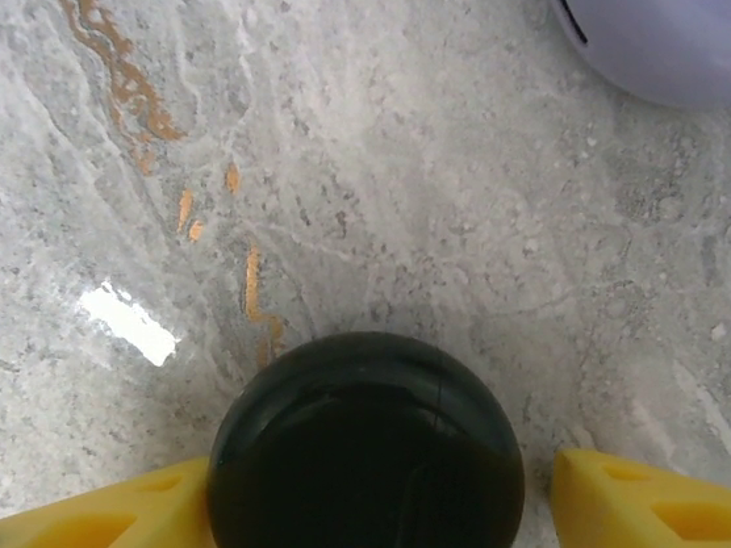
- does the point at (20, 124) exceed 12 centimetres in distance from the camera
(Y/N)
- N.
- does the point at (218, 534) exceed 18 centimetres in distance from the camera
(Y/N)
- N.
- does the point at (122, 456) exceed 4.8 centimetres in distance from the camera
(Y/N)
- Y.
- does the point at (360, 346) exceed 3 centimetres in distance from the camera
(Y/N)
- Y.
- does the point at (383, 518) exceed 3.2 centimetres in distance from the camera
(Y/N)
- Y.
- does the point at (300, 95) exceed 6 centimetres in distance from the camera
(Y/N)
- Y.
